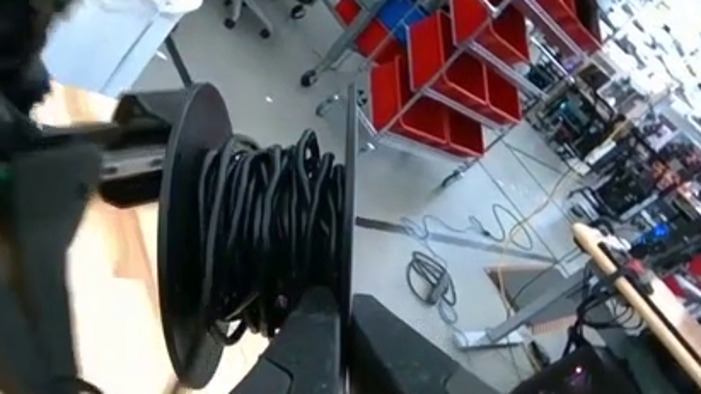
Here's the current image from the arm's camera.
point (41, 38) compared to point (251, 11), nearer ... point (41, 38)
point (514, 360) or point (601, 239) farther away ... point (514, 360)
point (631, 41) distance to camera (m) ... 4.5
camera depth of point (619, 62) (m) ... 4.6
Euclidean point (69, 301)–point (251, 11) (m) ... 3.9
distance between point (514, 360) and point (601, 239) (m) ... 0.9
